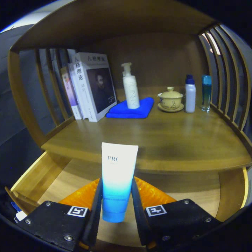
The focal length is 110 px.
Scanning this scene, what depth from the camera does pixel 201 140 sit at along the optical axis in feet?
0.67

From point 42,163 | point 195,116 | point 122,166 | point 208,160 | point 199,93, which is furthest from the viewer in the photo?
point 199,93

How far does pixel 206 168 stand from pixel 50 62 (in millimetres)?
520

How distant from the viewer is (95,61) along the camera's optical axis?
0.32 m

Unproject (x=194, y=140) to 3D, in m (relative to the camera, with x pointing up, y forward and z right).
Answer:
(-0.031, 0.210, 0.145)

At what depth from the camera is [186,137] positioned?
0.22 metres

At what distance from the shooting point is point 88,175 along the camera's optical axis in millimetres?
292

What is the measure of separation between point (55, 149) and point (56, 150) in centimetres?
1.1

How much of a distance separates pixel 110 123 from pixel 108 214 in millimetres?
274

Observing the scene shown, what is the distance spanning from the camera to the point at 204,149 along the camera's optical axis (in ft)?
0.58

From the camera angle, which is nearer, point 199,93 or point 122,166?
point 122,166

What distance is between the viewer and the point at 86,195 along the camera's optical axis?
0.09m

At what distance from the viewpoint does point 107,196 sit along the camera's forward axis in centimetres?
10.9

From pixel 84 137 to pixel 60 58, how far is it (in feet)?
1.18

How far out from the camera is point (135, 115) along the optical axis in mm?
341

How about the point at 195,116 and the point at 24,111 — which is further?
the point at 195,116

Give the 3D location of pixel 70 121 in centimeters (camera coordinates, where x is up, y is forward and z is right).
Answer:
(2.2, 39.7, -20.7)
